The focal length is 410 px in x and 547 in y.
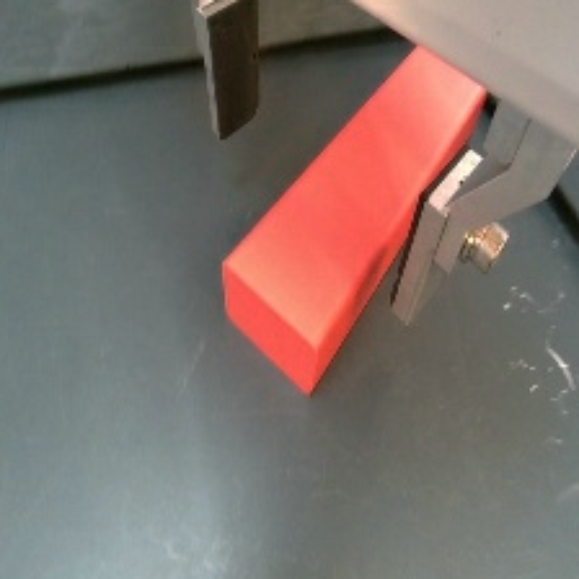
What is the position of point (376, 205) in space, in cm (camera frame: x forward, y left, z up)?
(15.3, -3.3, 2.4)

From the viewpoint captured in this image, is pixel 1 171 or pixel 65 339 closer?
pixel 65 339

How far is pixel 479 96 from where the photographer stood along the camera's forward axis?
0.192m

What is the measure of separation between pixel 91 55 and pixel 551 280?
9.30 inches

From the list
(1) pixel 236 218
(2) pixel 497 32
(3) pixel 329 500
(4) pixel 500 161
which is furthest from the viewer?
(1) pixel 236 218

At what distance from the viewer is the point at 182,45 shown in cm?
21.6

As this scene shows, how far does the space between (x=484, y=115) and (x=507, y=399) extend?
13.4 centimetres

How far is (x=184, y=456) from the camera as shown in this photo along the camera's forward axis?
133mm

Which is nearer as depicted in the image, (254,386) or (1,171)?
(254,386)

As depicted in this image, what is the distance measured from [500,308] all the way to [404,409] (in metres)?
0.058

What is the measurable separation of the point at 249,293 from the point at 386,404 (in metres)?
0.057

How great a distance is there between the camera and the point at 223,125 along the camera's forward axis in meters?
0.166

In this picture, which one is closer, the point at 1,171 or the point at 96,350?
the point at 96,350

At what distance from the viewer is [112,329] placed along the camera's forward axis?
0.496 feet

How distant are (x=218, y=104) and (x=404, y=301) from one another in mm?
92

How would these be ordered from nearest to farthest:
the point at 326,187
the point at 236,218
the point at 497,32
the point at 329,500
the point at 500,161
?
the point at 497,32
the point at 500,161
the point at 329,500
the point at 326,187
the point at 236,218

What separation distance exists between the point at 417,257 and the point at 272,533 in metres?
0.076

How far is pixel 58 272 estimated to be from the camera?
0.161 metres

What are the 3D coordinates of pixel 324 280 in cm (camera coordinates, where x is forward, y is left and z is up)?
(13.5, -1.2, 0.2)

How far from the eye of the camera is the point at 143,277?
16.2cm

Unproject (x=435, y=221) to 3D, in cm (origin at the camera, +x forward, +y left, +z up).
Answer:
(10.6, -3.8, 1.4)

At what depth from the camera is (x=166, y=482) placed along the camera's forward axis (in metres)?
0.129

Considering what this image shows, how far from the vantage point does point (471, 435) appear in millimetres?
142
